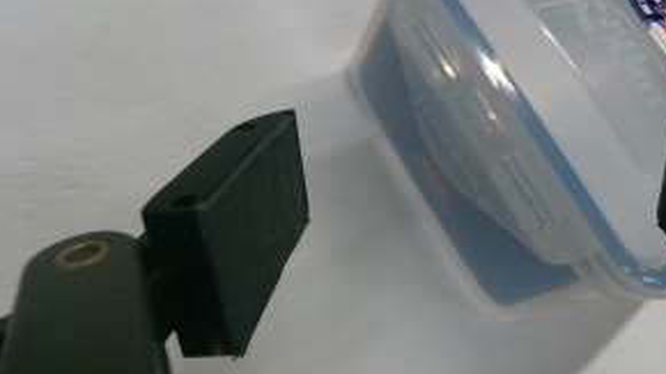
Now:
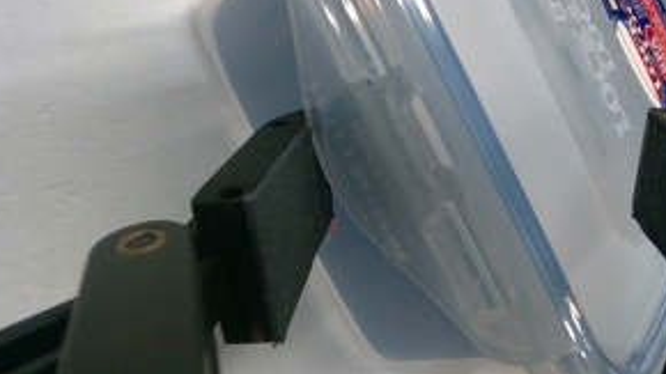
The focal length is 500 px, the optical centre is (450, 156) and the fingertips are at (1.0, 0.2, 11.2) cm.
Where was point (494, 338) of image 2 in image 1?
[546, 245]
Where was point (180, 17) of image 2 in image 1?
[338, 72]
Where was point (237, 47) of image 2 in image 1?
[375, 86]
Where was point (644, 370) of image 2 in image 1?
out of view
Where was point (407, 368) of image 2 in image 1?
[520, 307]
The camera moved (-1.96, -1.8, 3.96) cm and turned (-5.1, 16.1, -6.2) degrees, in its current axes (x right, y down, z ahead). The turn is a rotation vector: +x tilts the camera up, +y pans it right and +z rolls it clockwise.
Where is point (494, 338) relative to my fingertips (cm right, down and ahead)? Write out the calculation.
Match in image 1: (546, 245)
Lens distortion: small
Corrected for the turn = (546, 245) rotated by (5.1, -16.1, 6.2) degrees = (397, 201)
Parallax in y = 201 − 338 = -137 px
Pixels from centre = 201 − 156 = 45 px
Depth = (focal length × move down − pixels from centre × move ahead) ÷ parallax = (500 × (-1.8) − 45 × 3.96) ÷ (-137) = (-900 − 178.2) ÷ (-137) = -1078.2 ÷ (-137) = 7.9 cm
Right of the camera = (x − centre x) × depth ÷ focal length = (494 − 450) × 7.9 ÷ 500 = 0.7 cm
Down from the camera = (y − centre y) × depth ÷ focal length = (338 − 156) × 7.9 ÷ 500 = 2.9 cm
From the fingertips = (right, down, depth) − fingertips = (0.7, 2.9, 7.9) − (1.0, 0.2, 11.2) = (-0.3, 2.7, -3.3) cm
Between the fingers? maybe
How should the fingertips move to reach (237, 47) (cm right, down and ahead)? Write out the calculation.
Match in image 1: (375, 86)
Lens distortion: small
Corrected for the turn = (375, 86) rotated by (5.1, -16.1, 6.2) degrees = (230, 15)
Parallax in y = 15 − 47 = -32 px
Pixels from centre = 15 − 156 = -141 px
Depth = (focal length × move down − pixels from centre × move ahead) ÷ parallax = (500 × (-1.8) − (-141) × 3.96) ÷ (-32) = (-900 − (-558.36)) ÷ (-32) = -341.64 ÷ (-32) = 10.7 cm
Right of the camera = (x − centre x) × depth ÷ focal length = (237 − 450) × 10.7 ÷ 500 = -4.6 cm
Down from the camera = (y − centre y) × depth ÷ focal length = (47 − 156) × 10.7 ÷ 500 = -2.3 cm
From the fingertips = (right, down, depth) − fingertips = (-4.6, -2.3, 10.7) − (1.0, 0.2, 11.2) = (-5.6, -2.5, -0.5) cm
Between the fingers? no
